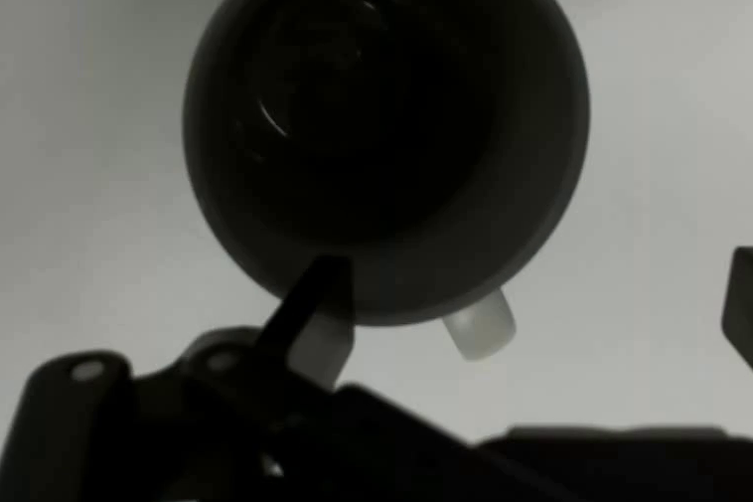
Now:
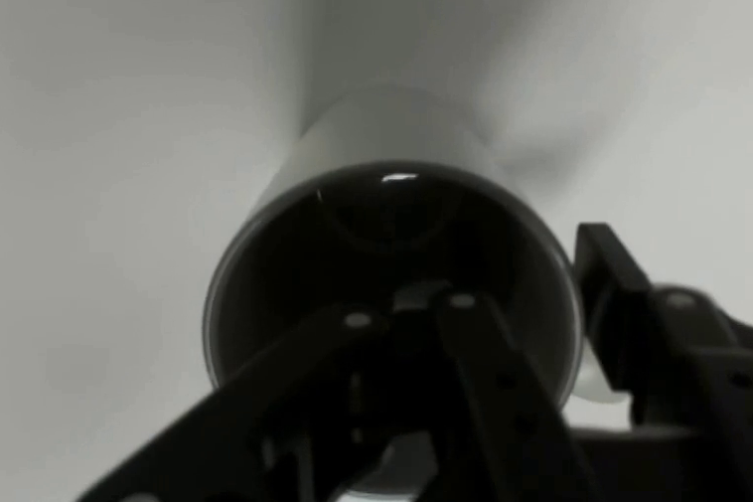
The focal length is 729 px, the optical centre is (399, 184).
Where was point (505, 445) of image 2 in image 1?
on the gripper
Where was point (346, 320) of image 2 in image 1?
on the gripper
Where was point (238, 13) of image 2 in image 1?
out of view
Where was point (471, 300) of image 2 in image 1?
on the gripper
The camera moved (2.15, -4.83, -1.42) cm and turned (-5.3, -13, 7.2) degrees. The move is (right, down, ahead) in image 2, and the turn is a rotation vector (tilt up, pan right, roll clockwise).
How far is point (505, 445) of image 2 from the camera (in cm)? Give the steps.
In image 1: it moves with the camera, so can't triangulate
Depth ≈ 8.5 cm
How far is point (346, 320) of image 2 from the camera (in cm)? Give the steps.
In image 1: it moves with the camera, so can't triangulate
Depth ≈ 12.0 cm
